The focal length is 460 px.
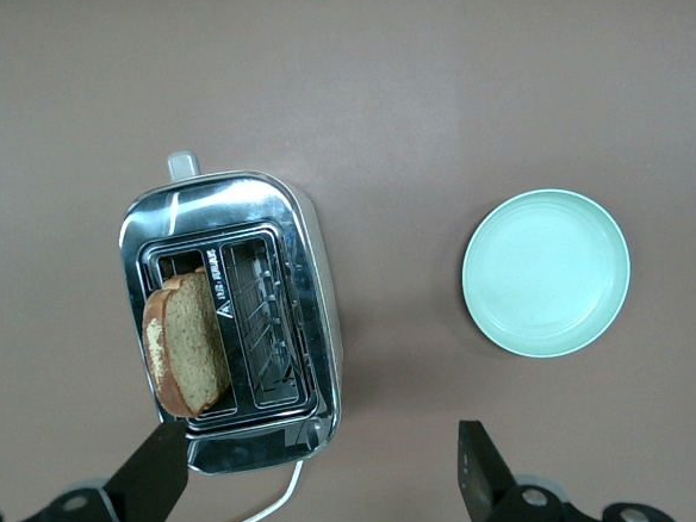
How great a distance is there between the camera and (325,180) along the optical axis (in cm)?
54.2

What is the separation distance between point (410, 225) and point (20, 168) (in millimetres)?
462

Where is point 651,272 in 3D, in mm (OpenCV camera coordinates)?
(371, 14, 556)

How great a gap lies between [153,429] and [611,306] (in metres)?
0.580

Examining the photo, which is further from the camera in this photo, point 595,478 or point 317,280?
point 595,478

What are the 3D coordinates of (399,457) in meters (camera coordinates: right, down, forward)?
(0.066, 0.248, 0.583)

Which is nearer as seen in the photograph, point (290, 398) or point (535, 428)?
point (290, 398)

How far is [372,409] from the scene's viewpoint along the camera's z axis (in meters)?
0.576

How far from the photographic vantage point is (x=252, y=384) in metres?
0.383

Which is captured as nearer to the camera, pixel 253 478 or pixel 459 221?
pixel 459 221

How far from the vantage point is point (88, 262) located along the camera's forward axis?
1.812 ft

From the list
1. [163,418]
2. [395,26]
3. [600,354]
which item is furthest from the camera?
[600,354]

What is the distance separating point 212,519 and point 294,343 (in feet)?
1.192

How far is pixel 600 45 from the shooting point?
524mm

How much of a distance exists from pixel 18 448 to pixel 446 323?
555 mm

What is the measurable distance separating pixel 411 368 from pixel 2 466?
52.6cm

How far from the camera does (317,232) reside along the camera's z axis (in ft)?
1.577

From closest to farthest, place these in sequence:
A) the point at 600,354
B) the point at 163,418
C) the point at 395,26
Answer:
the point at 163,418 → the point at 395,26 → the point at 600,354

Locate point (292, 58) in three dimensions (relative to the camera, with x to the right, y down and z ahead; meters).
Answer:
(-0.063, -0.231, 0.525)

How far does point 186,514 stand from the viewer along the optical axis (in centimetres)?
59.1

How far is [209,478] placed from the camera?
0.586 m

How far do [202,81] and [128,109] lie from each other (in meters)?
0.092

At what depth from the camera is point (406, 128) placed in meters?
0.535
